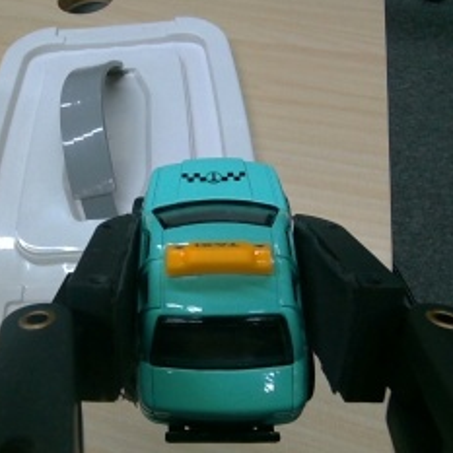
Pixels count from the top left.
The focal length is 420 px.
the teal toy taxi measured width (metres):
0.03
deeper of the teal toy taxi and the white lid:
white lid
